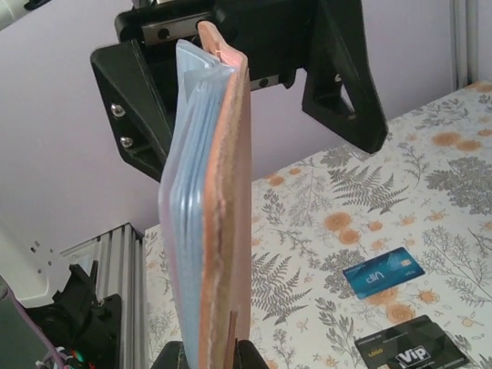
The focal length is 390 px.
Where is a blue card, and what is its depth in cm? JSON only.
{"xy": [383, 272], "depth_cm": 49.7}
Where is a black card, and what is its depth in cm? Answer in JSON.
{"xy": [410, 353], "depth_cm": 40.9}
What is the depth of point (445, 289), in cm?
44.6
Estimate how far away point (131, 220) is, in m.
0.843
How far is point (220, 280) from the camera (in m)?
0.066
